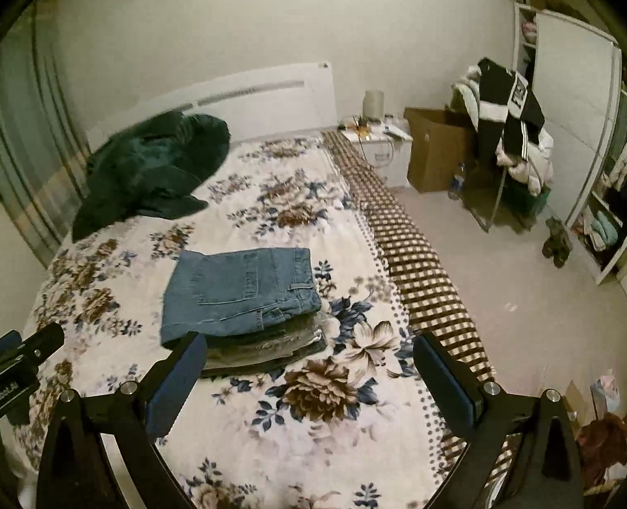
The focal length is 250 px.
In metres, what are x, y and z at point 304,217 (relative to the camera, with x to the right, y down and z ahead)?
(-0.030, -0.119, 0.814)

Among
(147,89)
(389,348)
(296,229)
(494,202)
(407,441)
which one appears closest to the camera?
(407,441)

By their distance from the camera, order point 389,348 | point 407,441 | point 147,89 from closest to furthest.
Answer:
point 407,441, point 389,348, point 147,89

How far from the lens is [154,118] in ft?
3.364

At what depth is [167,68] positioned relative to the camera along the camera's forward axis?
3.505 feet

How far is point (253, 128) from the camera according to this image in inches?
57.74

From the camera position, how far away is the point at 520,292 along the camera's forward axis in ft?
3.653

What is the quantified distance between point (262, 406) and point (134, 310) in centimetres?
46.6

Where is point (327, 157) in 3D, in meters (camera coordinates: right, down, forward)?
(0.066, -0.467, 1.149)

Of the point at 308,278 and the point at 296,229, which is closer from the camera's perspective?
the point at 308,278

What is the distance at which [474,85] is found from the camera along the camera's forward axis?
107.6cm

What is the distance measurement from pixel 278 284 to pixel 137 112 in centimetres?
169.9

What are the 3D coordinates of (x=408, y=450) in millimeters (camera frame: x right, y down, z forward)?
(180, 364, 339)

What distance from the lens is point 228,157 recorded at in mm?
1250

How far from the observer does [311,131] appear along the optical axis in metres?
1.532

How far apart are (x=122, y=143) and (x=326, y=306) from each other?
1.219 m

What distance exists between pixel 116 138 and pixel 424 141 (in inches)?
74.86

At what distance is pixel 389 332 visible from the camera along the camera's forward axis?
1.684 feet

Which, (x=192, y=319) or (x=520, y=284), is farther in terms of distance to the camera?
(x=520, y=284)

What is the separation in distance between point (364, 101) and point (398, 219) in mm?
1218

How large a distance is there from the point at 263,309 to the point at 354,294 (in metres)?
0.269

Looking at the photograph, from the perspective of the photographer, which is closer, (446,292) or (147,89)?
(446,292)

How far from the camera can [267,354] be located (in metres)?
0.390
